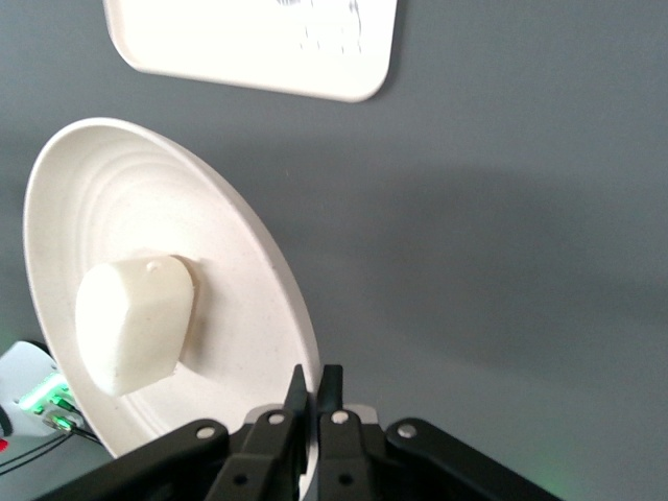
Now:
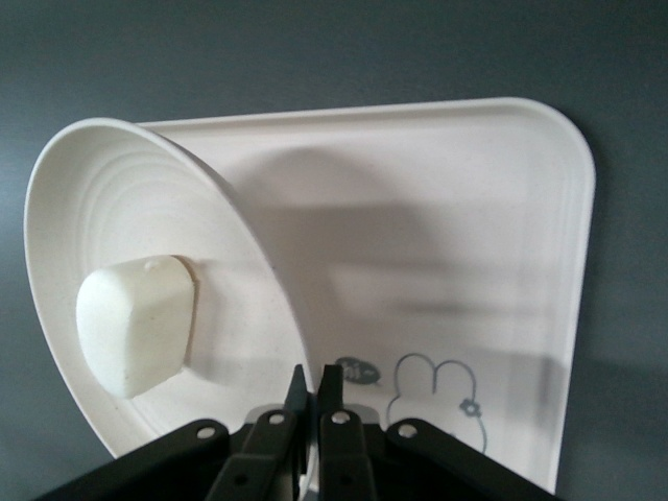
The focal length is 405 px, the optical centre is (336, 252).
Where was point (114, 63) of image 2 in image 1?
out of view
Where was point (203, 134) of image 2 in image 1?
out of view
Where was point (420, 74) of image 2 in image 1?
out of view
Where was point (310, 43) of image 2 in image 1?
out of view
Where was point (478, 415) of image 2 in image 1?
[357, 11]
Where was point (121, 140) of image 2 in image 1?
moved
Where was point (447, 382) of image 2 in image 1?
out of view
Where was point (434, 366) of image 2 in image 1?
out of view
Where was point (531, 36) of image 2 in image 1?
out of view
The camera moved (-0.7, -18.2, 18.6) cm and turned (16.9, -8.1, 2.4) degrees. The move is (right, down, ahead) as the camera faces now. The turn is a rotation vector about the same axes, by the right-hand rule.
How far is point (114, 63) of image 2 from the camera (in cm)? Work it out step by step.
Same point in image 1: out of view, so can't triangulate
Depth by eye ≈ 27.0 cm
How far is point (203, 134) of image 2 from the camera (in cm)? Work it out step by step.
Same point in image 1: out of view, so can't triangulate
Depth by eye ≈ 24.5 cm
